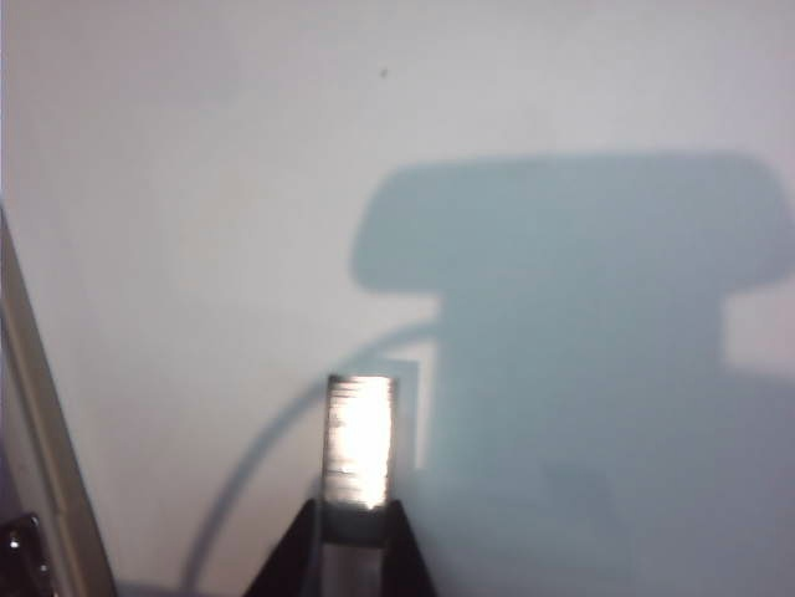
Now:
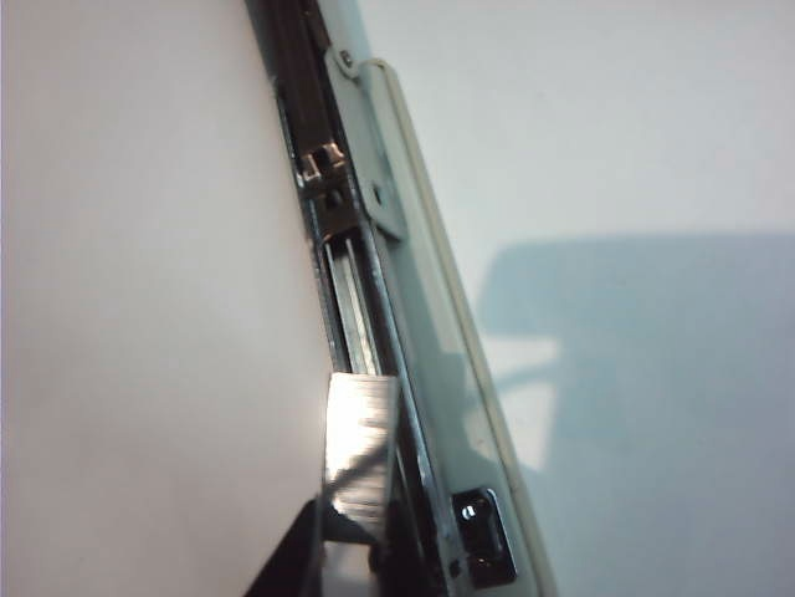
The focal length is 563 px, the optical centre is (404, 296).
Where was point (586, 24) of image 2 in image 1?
out of view
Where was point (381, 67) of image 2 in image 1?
out of view
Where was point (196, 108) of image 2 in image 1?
out of view
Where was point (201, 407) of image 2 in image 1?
out of view
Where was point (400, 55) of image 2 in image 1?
out of view
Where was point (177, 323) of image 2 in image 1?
out of view
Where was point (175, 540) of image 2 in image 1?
out of view
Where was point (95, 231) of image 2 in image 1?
out of view
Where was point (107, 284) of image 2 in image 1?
out of view
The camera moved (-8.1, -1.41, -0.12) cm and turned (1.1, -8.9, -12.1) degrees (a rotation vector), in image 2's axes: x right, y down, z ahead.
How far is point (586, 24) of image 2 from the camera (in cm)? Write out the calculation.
In image 1: out of view, so can't triangulate
Depth: about 15.0 cm
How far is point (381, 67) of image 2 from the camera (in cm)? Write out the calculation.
In image 1: out of view, so can't triangulate
Depth: about 17.0 cm
